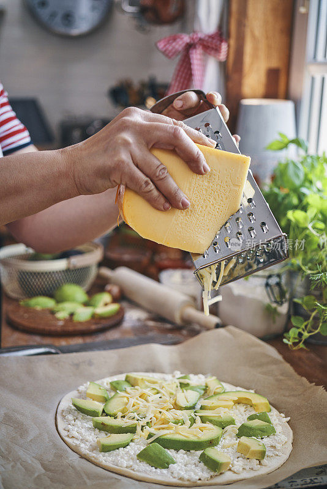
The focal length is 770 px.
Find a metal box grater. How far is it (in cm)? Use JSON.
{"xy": [247, 224], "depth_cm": 91.7}
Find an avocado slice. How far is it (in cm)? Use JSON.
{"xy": [190, 440], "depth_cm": 94.8}
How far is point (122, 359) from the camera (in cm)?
121.1
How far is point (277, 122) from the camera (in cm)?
153.9
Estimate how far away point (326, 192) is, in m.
1.216
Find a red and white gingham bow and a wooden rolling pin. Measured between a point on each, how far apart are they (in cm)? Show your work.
Red and white gingham bow: pixel (191, 56), depth: about 172.5 cm
Wooden rolling pin: pixel (158, 297), depth: about 143.7 cm
Gap across the image: about 52.6 cm
Depth gap = 172.5 - 143.7 = 28.8 cm
Total distance = sqrt(gap across the image^2 + depth gap^2) = sqrt(52.6^2 + 28.8^2) = 60.0 cm
